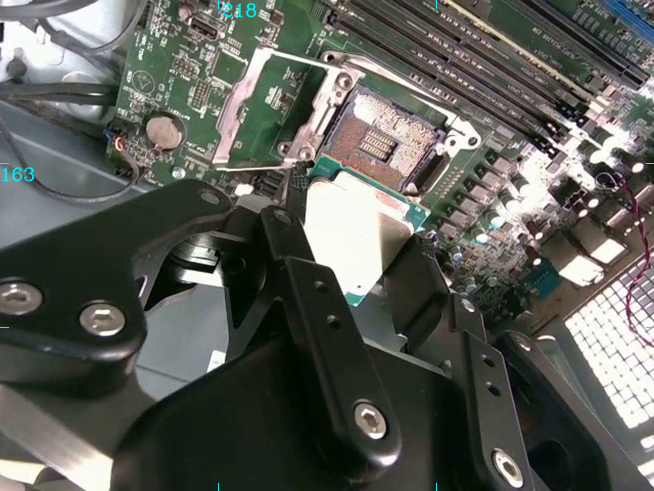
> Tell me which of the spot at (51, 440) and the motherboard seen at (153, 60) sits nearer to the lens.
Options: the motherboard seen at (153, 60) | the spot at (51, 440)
the spot at (51, 440)
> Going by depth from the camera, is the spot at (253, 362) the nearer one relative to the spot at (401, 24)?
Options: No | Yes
Yes
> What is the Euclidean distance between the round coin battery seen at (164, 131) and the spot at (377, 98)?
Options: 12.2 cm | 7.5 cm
12.2 cm
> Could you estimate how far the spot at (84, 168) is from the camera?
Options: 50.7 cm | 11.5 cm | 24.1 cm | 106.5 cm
24.1 cm
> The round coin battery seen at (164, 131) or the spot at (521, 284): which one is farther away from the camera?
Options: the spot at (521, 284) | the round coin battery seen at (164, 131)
the spot at (521, 284)
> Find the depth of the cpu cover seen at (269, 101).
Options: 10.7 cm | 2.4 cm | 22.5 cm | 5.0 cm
22.5 cm
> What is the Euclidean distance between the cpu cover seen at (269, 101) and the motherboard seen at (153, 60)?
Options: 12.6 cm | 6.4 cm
6.4 cm
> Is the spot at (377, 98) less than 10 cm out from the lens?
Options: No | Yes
No
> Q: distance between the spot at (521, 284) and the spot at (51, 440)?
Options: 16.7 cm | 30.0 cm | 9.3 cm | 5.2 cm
30.0 cm
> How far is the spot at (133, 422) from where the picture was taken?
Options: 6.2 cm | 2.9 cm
6.2 cm
